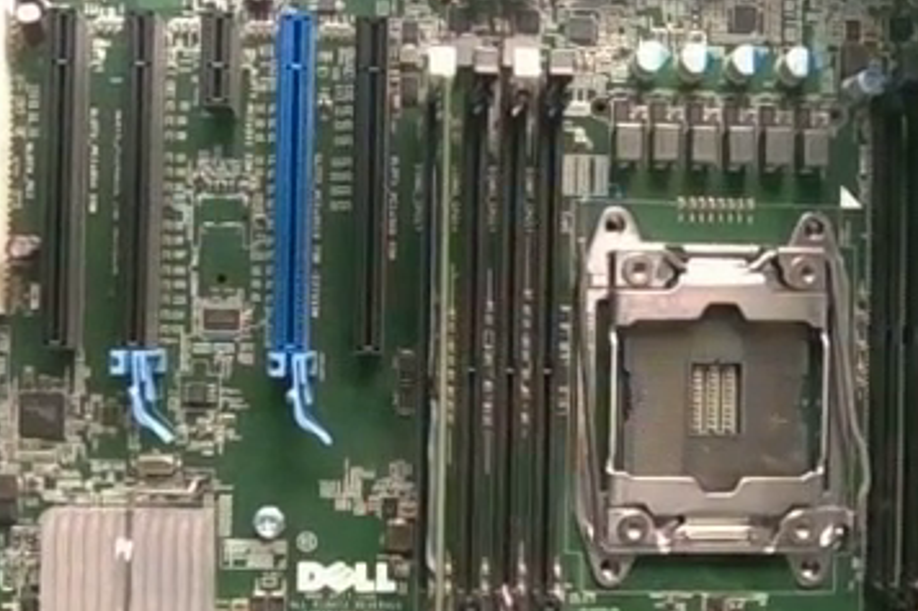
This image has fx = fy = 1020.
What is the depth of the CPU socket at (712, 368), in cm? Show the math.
Actual size ≈ 8.5 cm
Edges: (712, 246), (712, 555)
Size in pixels = 555 - 246 = 309 px
Distance from the camera = focal length × actual size / size in pixels = 1020 × 8.5 / 309 = 28.1 cm
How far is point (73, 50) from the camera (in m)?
0.27
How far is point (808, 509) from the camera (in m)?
0.28
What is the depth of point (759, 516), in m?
0.28
